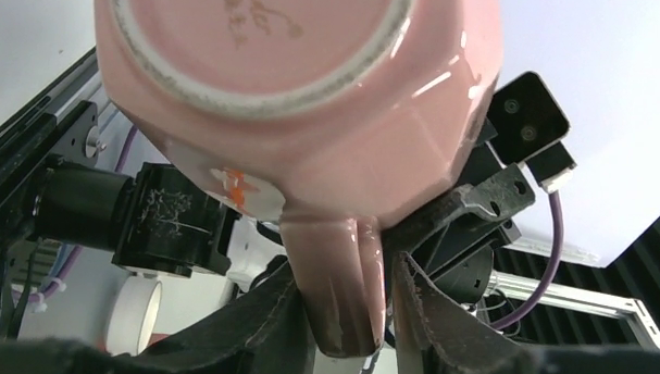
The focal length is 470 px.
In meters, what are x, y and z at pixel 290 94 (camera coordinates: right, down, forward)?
(-0.006, -0.016, 0.082)

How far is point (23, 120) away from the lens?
0.342 metres

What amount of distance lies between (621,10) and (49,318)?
0.776 metres

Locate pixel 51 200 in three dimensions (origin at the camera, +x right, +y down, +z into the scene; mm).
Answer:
(-199, 10, 355)

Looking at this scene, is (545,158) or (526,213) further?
(526,213)

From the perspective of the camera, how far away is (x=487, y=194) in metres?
0.206

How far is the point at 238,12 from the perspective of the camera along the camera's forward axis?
0.086m

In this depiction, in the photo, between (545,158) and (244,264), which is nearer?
(545,158)

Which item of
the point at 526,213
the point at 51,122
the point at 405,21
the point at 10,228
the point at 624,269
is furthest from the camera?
the point at 624,269

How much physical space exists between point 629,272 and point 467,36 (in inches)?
109.97

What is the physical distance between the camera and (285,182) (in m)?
0.092

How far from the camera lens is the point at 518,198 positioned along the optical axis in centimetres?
21.8

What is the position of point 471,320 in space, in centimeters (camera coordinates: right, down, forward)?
(2.7, 2.5, 8.5)

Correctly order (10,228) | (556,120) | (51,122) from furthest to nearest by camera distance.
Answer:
1. (51,122)
2. (10,228)
3. (556,120)

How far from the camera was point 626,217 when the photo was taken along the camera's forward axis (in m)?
0.871

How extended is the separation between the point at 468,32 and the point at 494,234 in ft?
0.564

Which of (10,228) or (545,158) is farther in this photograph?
(10,228)

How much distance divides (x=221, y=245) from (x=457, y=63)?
0.317 metres

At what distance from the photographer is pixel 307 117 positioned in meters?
0.083

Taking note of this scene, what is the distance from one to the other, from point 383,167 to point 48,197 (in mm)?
338

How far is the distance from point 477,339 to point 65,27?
0.394 metres

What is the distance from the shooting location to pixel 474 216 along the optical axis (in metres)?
0.207

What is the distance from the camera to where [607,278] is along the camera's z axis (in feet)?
8.045
